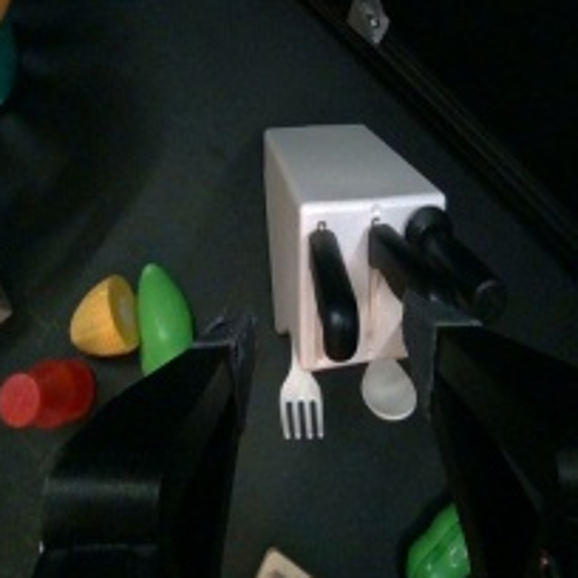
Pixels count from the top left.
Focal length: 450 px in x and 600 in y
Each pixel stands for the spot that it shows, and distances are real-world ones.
1. Report the point-to-point distance between the spot at (420,126) and the spot at (313,267). Reply in plain English.
Best guess: 22.1cm.
2. I'd like the distance from the camera to the white fork seen at (298,409). Reply in plain English.
25.0cm.
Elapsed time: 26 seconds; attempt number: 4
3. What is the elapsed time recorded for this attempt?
26 seconds
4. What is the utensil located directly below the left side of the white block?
It is a white fork.
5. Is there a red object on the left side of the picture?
Yes, there is a red object on the left side.
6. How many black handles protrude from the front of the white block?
Three black handles protrude from the block.
